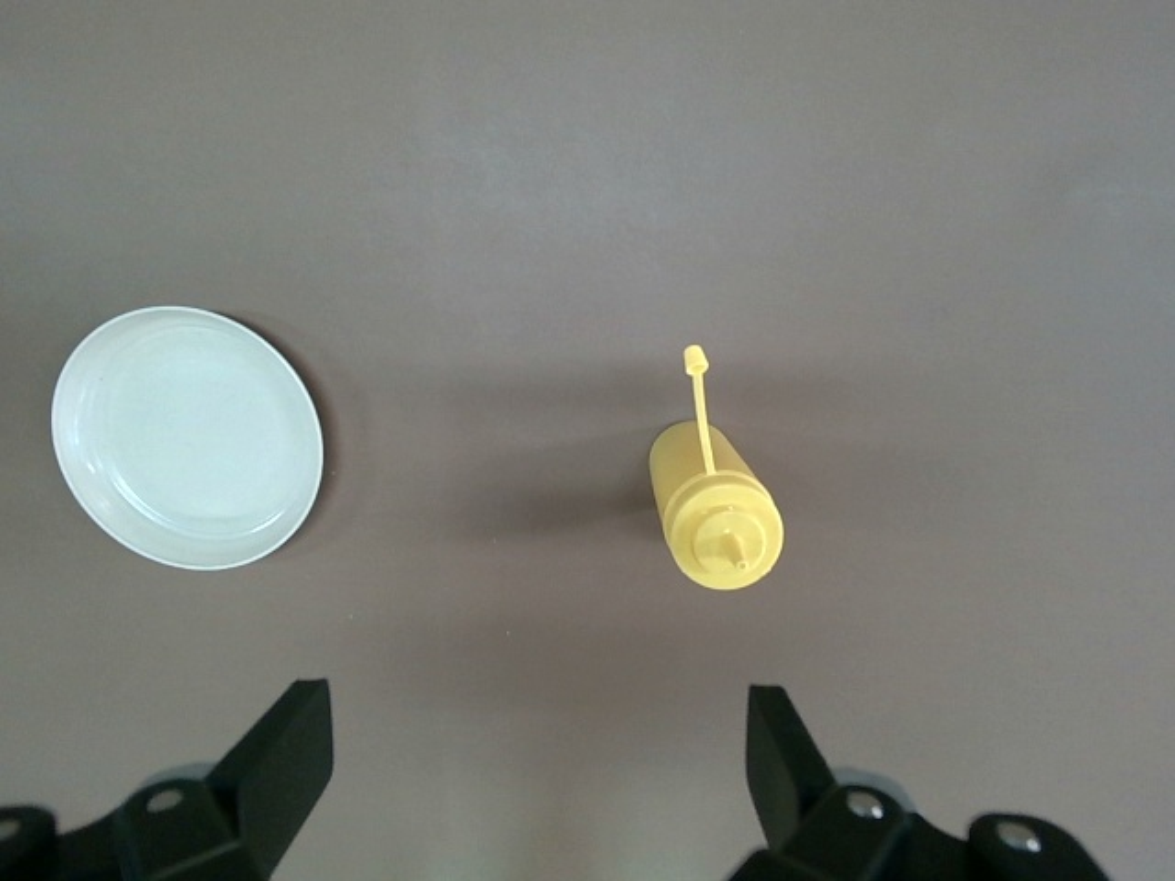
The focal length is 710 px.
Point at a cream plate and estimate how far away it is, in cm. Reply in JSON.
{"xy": [186, 426], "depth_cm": 53.4}
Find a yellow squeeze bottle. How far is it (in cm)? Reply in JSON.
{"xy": [720, 514], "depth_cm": 37.3}
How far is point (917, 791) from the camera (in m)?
0.61
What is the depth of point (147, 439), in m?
0.54
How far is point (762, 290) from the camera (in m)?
0.51
